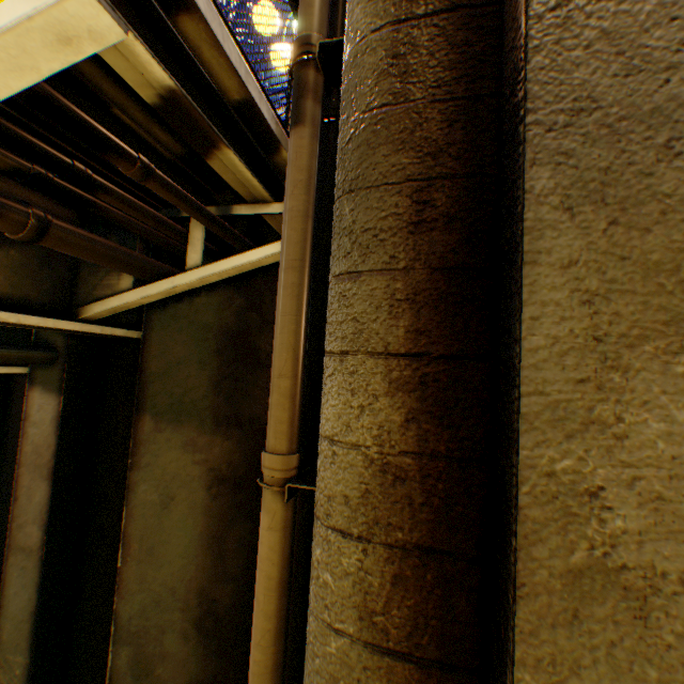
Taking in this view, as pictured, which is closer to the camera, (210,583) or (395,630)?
(395,630)

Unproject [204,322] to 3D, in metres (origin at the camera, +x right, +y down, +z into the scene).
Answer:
(-1.37, -0.20, 3.40)

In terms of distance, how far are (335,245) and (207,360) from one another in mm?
2169

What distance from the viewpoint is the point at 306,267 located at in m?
2.04

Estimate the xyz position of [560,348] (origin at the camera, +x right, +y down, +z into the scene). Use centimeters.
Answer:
(65, 2, 102)

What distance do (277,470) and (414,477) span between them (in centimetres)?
83

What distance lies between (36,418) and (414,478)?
4.32 metres

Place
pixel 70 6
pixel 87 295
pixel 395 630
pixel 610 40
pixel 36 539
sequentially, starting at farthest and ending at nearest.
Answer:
pixel 36 539 > pixel 87 295 > pixel 395 630 > pixel 610 40 > pixel 70 6

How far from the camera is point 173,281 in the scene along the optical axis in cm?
291

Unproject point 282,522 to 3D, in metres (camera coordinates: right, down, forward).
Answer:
(-0.33, 1.01, 1.91)

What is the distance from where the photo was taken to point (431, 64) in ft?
5.20

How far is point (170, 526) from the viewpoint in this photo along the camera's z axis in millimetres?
3295

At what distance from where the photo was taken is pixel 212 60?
1772 millimetres

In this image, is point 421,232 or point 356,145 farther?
point 356,145

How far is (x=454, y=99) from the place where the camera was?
1545 millimetres

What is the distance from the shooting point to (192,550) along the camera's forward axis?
10.6ft

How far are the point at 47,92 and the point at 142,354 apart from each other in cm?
255

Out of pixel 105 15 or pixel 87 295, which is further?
pixel 87 295

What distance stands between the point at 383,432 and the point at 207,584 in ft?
9.38

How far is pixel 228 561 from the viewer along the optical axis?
3170mm

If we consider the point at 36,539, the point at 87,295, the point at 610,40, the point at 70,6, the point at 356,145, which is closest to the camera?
the point at 70,6

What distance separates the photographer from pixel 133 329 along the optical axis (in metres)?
3.82

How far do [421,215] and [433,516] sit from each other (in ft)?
4.26
